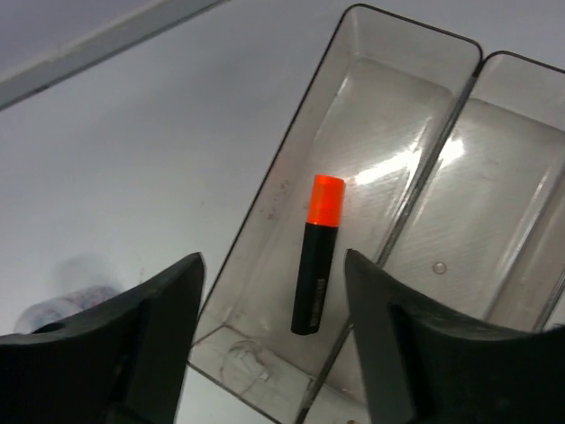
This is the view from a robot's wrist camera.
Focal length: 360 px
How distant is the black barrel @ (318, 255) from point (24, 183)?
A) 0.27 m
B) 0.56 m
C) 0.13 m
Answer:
A
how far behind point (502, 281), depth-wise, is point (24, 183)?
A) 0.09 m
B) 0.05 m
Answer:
A
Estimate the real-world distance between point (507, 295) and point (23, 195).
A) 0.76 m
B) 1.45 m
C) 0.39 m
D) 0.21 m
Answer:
C
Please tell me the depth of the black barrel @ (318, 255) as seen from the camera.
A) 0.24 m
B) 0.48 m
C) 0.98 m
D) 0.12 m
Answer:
A
